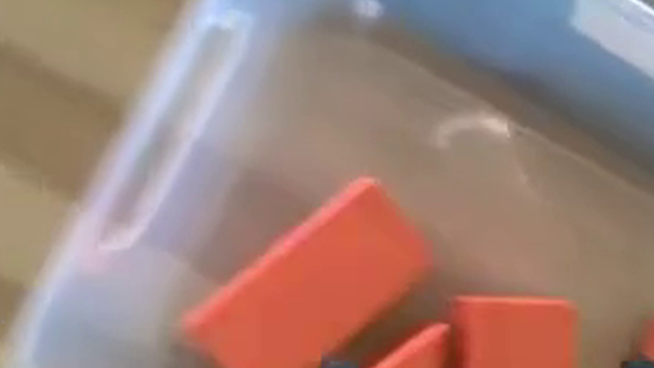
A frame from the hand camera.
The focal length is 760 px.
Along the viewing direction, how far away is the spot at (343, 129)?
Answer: Approx. 23.8 cm.
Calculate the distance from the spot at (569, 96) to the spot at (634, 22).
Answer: Approx. 6.3 cm.
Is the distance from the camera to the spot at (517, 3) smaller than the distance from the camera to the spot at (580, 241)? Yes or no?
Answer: Yes.
